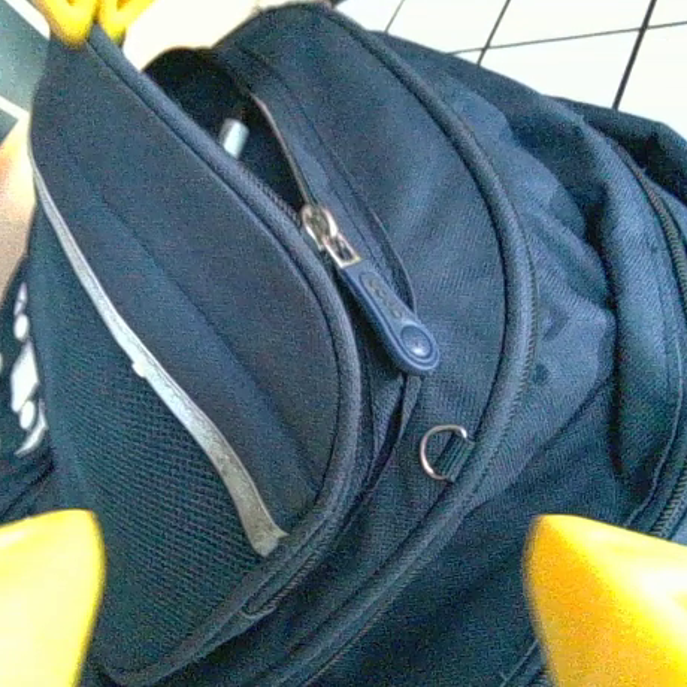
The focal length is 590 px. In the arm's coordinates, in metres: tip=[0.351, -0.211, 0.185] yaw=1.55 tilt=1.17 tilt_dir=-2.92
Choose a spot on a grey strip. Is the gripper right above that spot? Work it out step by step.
Grey strip: pixel (263, 530)
Going straight down, the gripper lands at: (535, 674)
Gap right in the picture ~ -0.024 m
Gap up in the picture ~ 0.012 m
Picture right, in the arm's axes = (cos(yaw), sin(yaw)) = (cos(1.55), sin(1.55)) = (0.021, 1.000)
Picture up, in the arm's axes = (-sin(yaw), cos(yaw)) = (-1.000, 0.021)
Move = gap right * picture right + gap up * picture up = -0.024 * (0.021, 1.000) + 0.012 * (-1.000, 0.021) = (-0.013, -0.024) m
Goal = tip + move = (0.351, -0.211) + (-0.013, -0.024) = (0.338, -0.235) m
Distance to move = sqrt((-0.013)**2 + (-0.024)**2) = 0.027 m
Lined up (within 0.02 m)? 0.027 >= 0.02, so no
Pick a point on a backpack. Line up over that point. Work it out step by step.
Backpack: pixel (459, 309)
Going straight down, the gripper lands at: (535, 674)
Gap right in the picture ~ 0.023 m, ignoring height (the point only appears left of the landing spot because of the viewpoint)
Gap up in the picture ~ 0.066 m
Picture right, in the arm's axes = (cos(yaw), sin(yaw)) = (cos(1.55), sin(1.55)) = (0.021, 1.000)
Picture up, in the arm's axes = (-sin(yaw), cos(yaw)) = (-1.000, 0.021)
Move = gap right * picture right + gap up * picture up = 0.023 * (0.021, 1.000) + 0.066 * (-1.000, 0.021) = (-0.066, 0.024) m
Goal = tip + move = (0.351, -0.211) + (-0.066, 0.024) = (0.285, -0.187) m
Distance to move = sqrt((-0.066)**2 + 0.024**2) = 0.070 m
Lined up before moving (within 0.02 m)? 0.070 >= 0.02, so no
